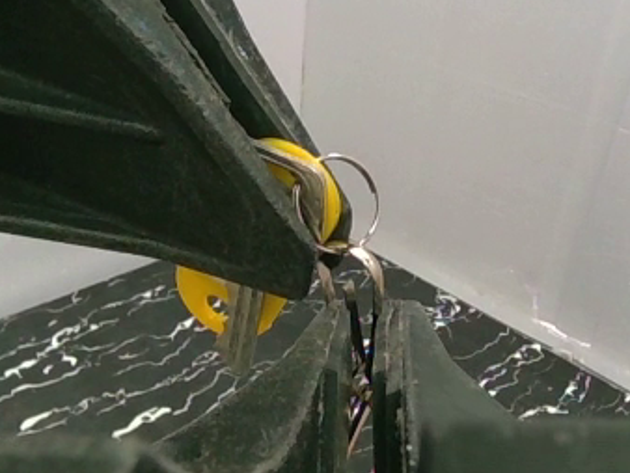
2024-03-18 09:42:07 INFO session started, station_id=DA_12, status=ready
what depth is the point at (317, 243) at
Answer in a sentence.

The distance from the camera to the point at (317, 243) is 13.2 centimeters.

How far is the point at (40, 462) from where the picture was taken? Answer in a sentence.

Looking through the camera, the point at (40, 462) is about 3.5 centimeters away.

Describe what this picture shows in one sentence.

Dark gripper jaws hold metal rings and keys with yellow heads above a black surface with white veins, with pale walls behind.

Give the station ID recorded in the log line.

DA_12

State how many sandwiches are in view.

There are no sandwiches in view.

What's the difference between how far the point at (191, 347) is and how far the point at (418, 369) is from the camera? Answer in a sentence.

Behind the point at (418, 369), at a greater camera distance, sits the point at (191, 347), by 61.7 centimeters.

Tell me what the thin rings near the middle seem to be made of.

Shiny metal

